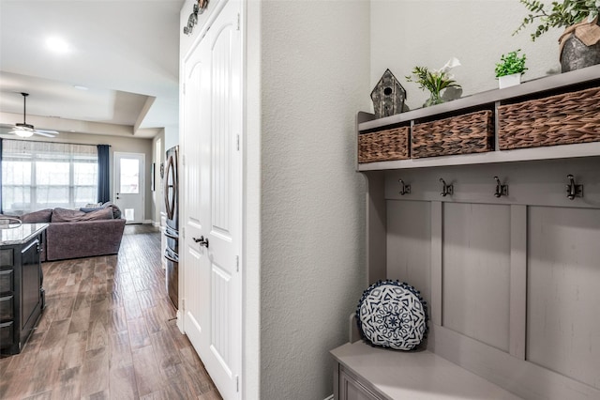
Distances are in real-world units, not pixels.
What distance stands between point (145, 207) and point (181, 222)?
8.18 meters

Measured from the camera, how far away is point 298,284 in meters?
1.41

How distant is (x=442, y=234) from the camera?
4.53 feet

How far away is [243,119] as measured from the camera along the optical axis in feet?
4.54

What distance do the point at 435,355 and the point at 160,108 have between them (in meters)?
5.81

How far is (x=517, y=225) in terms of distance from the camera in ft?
3.68

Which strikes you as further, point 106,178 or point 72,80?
point 106,178

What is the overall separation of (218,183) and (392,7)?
1400 mm

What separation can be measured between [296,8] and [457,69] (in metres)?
0.81

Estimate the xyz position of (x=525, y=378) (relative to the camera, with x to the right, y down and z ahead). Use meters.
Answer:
(0.86, 0.68, 1.11)

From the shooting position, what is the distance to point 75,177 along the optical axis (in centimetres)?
838

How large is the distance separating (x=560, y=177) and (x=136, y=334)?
3019mm

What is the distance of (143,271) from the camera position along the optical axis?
4371 millimetres

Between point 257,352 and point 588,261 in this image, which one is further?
point 257,352

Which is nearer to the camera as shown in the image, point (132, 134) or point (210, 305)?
point (210, 305)

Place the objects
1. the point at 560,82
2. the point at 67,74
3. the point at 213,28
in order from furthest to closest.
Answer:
the point at 67,74 → the point at 213,28 → the point at 560,82

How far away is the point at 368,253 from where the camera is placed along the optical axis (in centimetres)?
159

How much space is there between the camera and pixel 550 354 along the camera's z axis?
1.05 m

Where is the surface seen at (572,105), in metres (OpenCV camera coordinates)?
(0.78, -0.27, 0.83)

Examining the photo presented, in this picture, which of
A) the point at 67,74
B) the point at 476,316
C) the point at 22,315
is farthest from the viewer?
the point at 67,74

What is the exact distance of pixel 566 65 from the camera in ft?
2.92

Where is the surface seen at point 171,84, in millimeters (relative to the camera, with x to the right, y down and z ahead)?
(-1929, -1718, 4320)

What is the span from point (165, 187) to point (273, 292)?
250 cm
